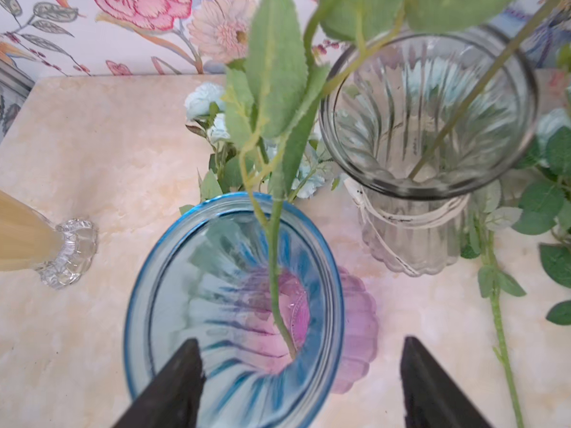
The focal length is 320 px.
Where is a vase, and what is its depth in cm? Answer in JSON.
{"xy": [200, 294], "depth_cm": 15.9}
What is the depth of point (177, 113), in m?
0.506
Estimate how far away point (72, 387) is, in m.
0.382
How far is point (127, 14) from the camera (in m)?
0.437
